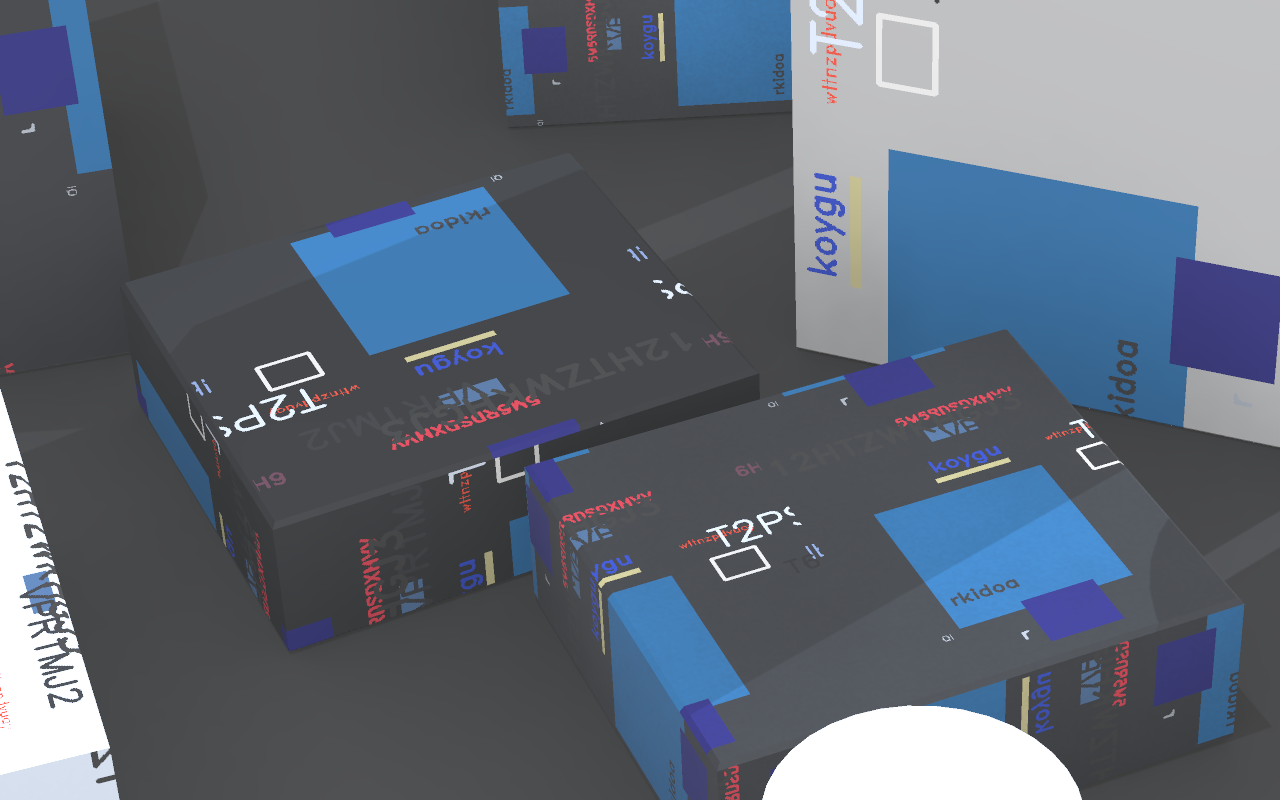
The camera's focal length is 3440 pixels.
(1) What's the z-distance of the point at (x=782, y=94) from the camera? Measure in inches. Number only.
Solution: 25.8
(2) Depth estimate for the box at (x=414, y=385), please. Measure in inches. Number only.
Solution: 21.7
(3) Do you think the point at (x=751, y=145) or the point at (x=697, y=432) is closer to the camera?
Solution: point at (x=697, y=432)
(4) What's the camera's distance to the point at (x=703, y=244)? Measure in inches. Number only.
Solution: 24.6
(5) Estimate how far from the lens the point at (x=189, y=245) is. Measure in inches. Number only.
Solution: 24.9
